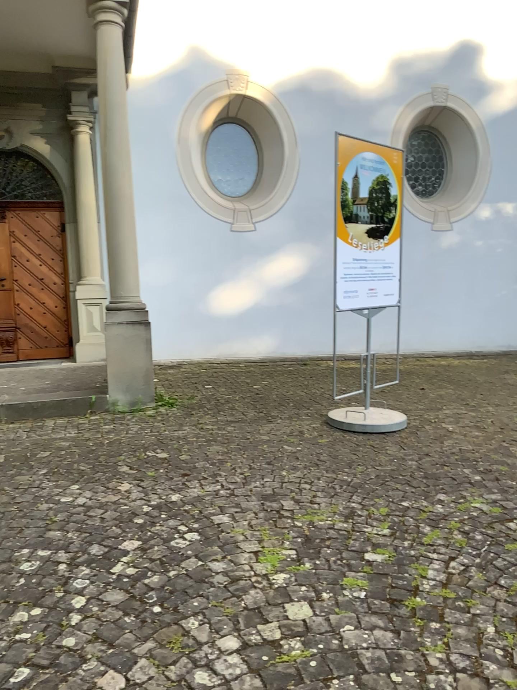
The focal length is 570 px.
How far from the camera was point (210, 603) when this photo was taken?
7.07ft

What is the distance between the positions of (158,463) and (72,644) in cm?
177

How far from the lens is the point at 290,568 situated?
2.40 meters

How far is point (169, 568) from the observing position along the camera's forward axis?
94.3 inches

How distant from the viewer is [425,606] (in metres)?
2.15

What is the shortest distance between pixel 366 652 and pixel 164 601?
77 cm

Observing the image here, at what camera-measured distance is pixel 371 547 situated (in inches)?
102

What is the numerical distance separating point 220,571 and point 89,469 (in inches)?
59.8

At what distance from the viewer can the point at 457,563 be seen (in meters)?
2.44

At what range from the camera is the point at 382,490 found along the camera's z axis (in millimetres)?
3260

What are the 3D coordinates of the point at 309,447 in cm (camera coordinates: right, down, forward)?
(37, 77, 402)

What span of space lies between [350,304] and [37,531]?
9.48ft

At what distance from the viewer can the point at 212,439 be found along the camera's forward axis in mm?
4199

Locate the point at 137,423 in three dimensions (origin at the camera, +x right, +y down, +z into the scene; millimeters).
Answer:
(-980, 699, 4664)

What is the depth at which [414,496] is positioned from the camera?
318 centimetres

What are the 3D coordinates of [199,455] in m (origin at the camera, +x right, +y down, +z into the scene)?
(-0.39, 0.79, 3.84)

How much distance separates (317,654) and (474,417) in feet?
10.8
